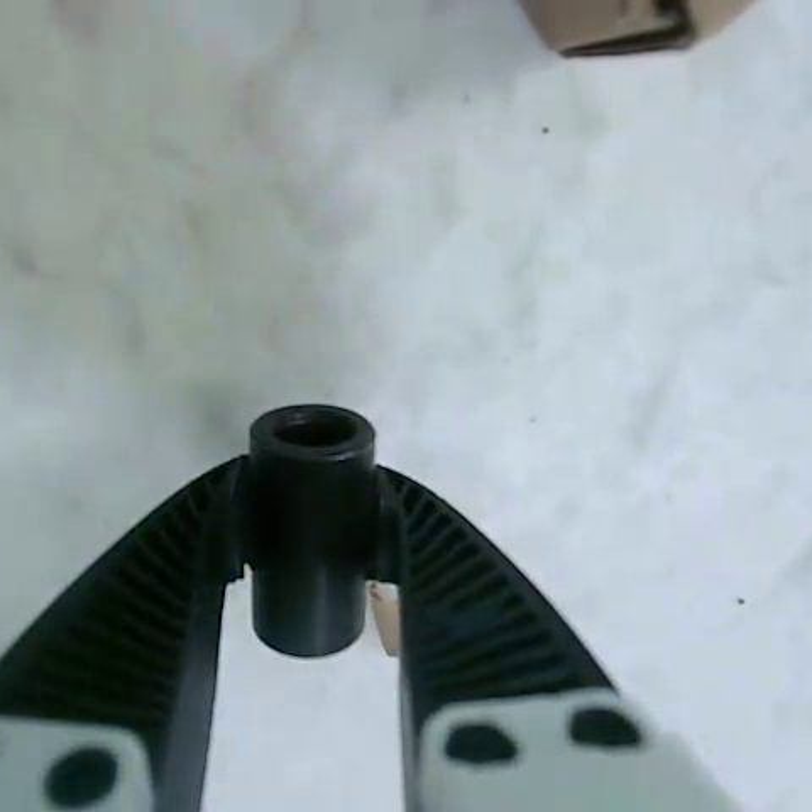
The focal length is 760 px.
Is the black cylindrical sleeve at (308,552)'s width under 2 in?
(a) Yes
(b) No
(a) Yes
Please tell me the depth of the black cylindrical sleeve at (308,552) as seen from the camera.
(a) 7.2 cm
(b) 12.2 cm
(b) 12.2 cm
